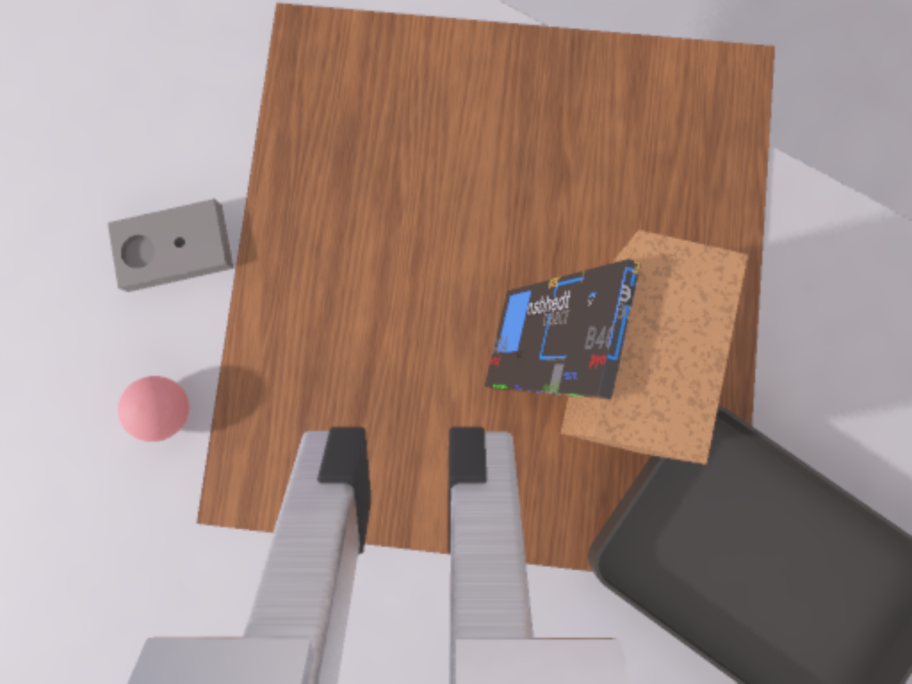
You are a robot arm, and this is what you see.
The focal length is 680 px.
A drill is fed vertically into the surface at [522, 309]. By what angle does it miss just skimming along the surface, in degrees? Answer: 21
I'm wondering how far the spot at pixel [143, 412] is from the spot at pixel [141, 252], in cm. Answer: 11.0
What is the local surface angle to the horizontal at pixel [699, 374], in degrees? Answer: 0
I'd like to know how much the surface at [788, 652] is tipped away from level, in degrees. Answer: 0
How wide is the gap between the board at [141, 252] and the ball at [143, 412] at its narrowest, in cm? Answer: 6.1
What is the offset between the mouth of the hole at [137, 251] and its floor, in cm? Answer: 0.6
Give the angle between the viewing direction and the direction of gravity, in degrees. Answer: 7
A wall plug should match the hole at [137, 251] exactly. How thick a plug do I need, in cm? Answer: 2.2
